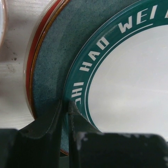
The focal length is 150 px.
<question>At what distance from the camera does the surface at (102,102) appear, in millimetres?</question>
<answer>Somewhere near 174 mm.</answer>
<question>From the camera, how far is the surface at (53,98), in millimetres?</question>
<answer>Depth: 137 mm.</answer>
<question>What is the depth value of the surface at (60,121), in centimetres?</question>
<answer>Approximately 11.4 cm.</answer>
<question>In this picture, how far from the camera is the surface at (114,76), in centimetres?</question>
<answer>Around 16.3 cm.</answer>
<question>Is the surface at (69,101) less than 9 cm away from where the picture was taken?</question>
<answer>no</answer>
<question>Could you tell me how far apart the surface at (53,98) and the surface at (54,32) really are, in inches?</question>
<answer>Close to 2.3 in.</answer>
